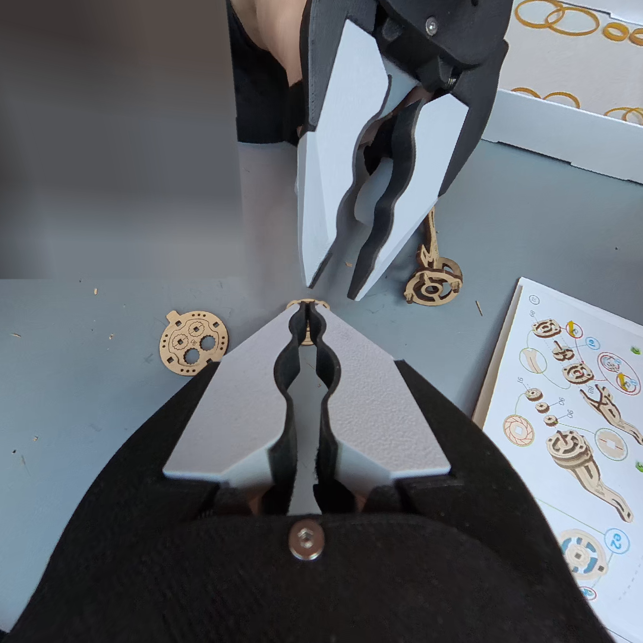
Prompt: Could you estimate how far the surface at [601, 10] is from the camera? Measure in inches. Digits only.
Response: 11.0

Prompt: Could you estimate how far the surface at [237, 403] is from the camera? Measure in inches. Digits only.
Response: 3.1

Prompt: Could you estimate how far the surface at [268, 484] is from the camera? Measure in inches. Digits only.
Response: 2.9

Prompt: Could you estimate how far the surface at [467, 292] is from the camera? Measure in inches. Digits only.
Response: 7.6

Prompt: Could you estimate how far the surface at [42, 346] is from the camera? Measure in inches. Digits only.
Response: 7.1

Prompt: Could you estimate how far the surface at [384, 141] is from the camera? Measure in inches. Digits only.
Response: 6.7

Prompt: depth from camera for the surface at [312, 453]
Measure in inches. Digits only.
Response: 6.4

